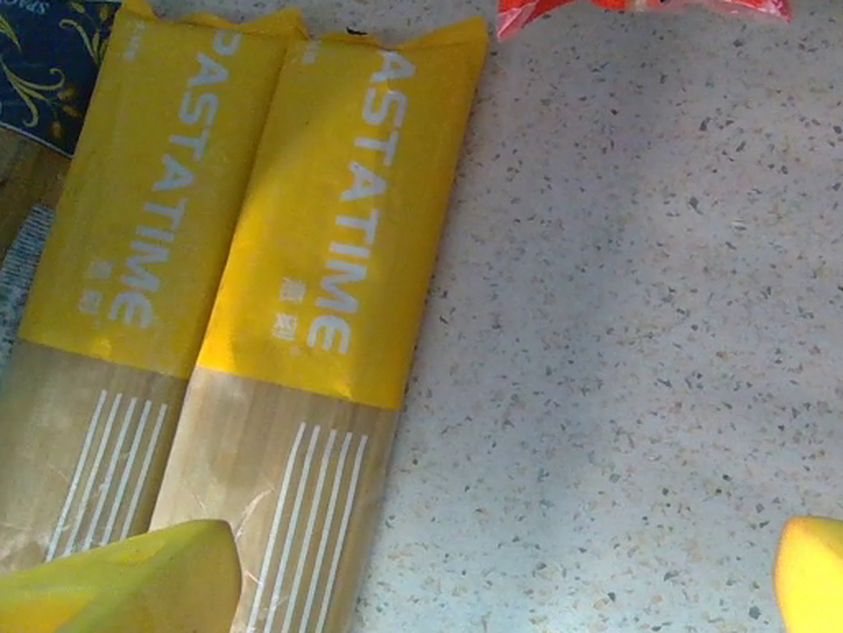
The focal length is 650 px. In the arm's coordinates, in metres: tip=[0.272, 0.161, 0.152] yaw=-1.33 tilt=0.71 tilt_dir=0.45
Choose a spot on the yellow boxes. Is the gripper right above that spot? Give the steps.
Yellow boxes: pixel (347, 224)
Spot straight below the gripper: (571, 499)
Gap right in the picture ≈ -0.074 m
Gap up in the picture ≈ 0.096 m
Picture right, in the arm's axes = (cos(yaw), sin(yaw)) = (cos(-1.33), sin(-1.33)) = (0.238, -0.971)
Picture up, in the arm's axes = (-sin(yaw), cos(yaw)) = (0.971, 0.238)
Move = gap right × picture right + gap up × picture up = -0.074 × (0.238, -0.971) + 0.096 × (0.971, 0.238) = (0.076, 0.095) m
Goal = tip + move = (0.272, 0.161) + (0.076, 0.095) = (0.348, 0.256) m
Distance to move = √(0.076² + 0.095²) = 0.122 m
Lined up (within 0.02 m)? 0.122 ≥ 0.02, so no
